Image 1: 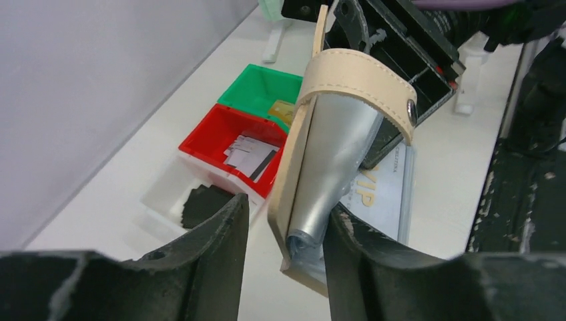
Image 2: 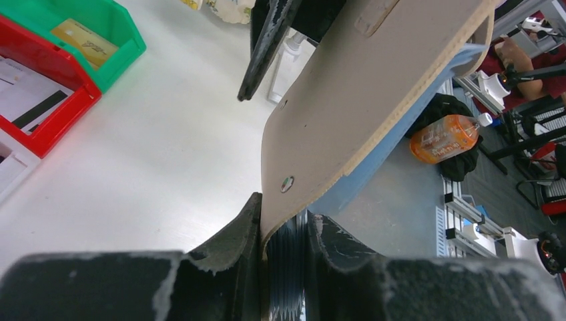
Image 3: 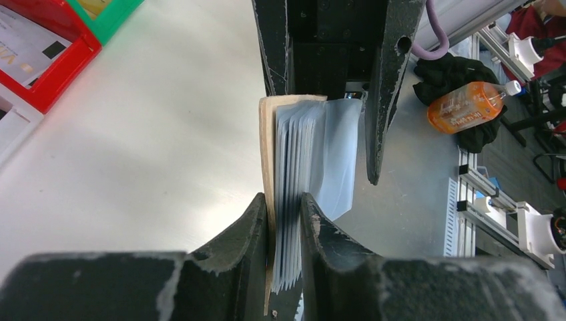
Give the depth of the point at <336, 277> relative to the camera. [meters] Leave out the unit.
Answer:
0.045
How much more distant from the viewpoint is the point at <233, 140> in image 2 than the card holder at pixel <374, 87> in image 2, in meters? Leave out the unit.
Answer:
0.456
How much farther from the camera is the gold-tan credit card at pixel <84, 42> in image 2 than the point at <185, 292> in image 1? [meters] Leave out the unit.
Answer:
0.400
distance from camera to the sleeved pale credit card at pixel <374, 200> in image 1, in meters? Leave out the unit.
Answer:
0.169
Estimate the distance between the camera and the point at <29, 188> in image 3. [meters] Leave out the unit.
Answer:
0.337
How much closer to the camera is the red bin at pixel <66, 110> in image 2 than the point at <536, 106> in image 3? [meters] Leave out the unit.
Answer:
3.103
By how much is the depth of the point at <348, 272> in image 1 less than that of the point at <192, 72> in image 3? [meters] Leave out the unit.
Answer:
0.403
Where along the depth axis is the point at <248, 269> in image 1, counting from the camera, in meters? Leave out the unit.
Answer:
0.463
